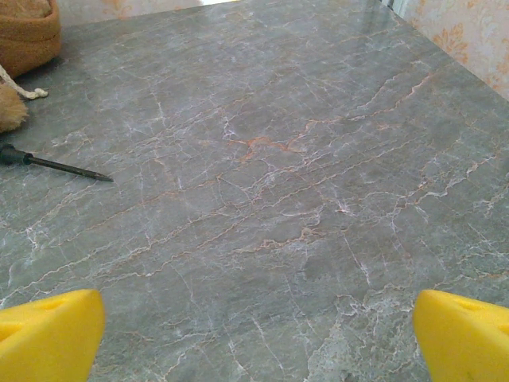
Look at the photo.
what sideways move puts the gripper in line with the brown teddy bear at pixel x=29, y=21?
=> Left: 7.8 in
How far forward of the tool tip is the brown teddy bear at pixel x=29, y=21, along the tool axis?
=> 9.2 in
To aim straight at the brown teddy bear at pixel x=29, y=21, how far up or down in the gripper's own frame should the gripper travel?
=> Up: 3.4 in
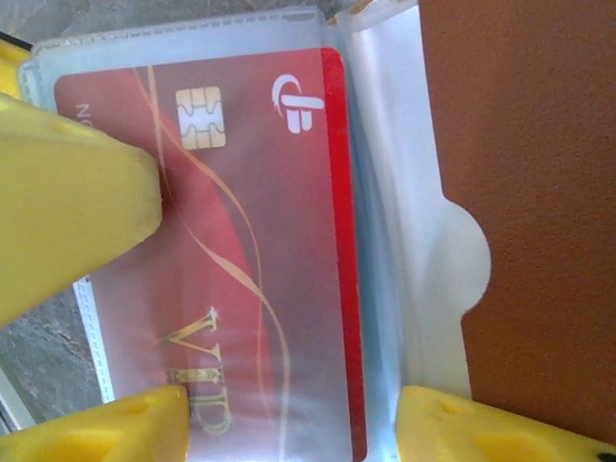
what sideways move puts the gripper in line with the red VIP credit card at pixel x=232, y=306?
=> Left: 0.5 in
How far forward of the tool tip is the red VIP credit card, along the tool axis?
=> 0.2 in
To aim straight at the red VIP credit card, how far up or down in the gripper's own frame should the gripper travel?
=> Up: 0.9 in
